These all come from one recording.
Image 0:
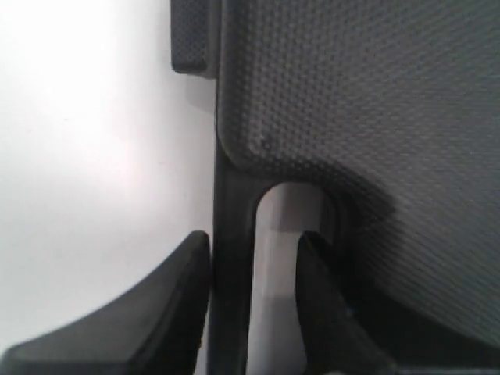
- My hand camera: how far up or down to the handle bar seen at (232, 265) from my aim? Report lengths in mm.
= 8 up
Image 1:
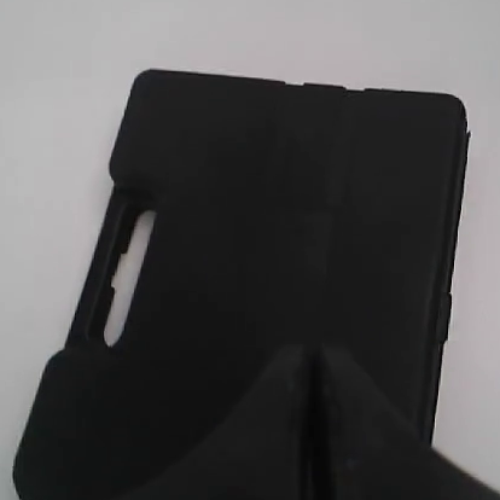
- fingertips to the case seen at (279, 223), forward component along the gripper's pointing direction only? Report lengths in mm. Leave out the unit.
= 226
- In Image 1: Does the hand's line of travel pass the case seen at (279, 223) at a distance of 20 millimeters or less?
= no
